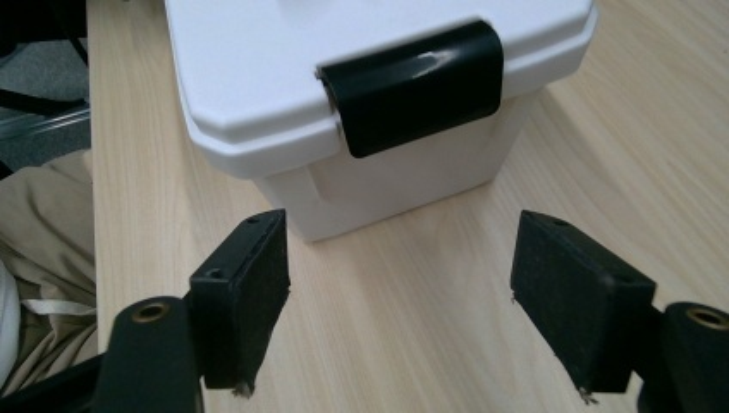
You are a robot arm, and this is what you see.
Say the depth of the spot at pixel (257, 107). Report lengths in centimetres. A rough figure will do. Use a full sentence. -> Seen from the camera, the spot at pixel (257, 107) lies at a depth of 14 cm.
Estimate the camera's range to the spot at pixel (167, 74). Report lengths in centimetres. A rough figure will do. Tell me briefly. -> The depth of the spot at pixel (167, 74) is 35 cm.
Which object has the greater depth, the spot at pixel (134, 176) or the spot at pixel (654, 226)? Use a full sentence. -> From the camera's viewpoint, the farther of the spot at pixel (134, 176) and the spot at pixel (654, 226) is the spot at pixel (134, 176).
